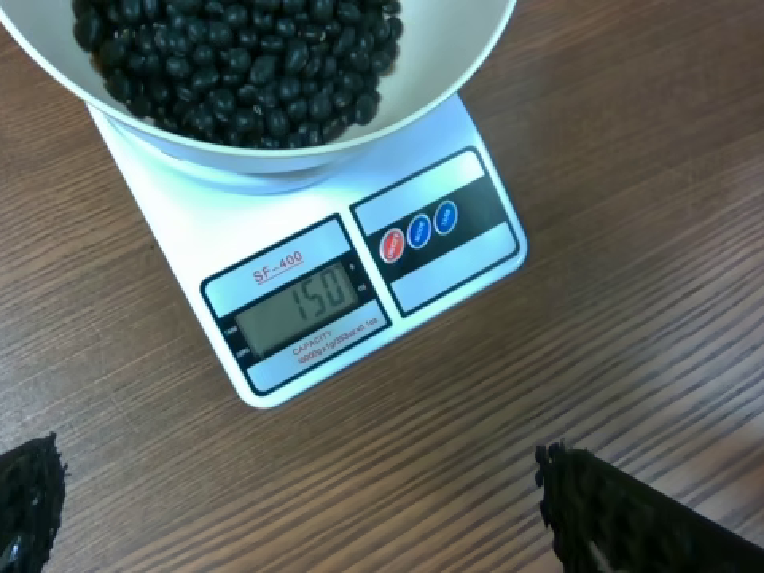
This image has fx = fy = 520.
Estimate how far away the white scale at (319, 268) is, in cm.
23.4
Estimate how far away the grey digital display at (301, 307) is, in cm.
22.7
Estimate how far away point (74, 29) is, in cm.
18.7
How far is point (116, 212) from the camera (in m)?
0.234
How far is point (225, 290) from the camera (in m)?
0.217
